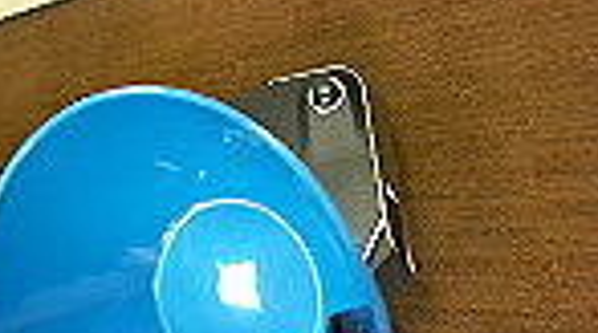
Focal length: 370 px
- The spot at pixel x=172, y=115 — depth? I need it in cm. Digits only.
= 16.5
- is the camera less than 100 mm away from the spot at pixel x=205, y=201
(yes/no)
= no
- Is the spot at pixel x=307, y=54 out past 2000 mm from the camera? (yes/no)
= no
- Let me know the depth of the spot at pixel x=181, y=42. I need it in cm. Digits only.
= 108.4
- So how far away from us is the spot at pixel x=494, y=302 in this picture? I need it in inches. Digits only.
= 26.7
